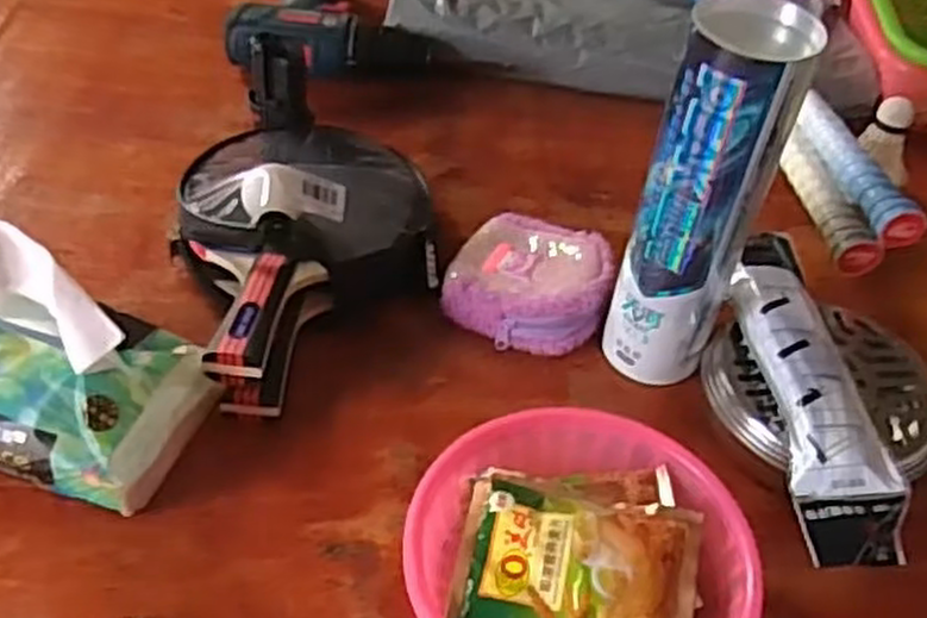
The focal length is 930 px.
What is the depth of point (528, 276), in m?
0.600
